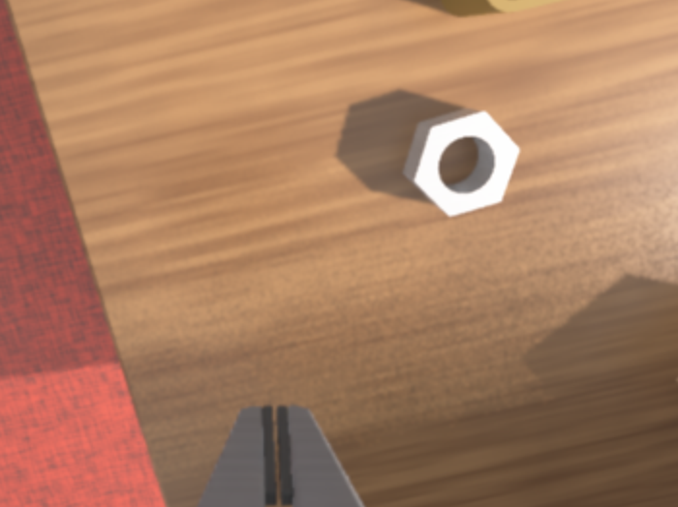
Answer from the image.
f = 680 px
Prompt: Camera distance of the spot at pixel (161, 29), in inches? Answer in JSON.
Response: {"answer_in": 9.1}

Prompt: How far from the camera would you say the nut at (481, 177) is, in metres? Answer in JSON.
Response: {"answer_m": 0.256}

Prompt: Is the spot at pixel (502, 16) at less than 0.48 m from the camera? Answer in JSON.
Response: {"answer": true}

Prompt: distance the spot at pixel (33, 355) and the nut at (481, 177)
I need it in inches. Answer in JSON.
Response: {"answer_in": 41.1}

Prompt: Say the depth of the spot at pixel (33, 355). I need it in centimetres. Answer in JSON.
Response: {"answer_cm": 110.5}

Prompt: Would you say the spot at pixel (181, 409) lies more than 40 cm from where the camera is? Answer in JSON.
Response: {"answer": false}

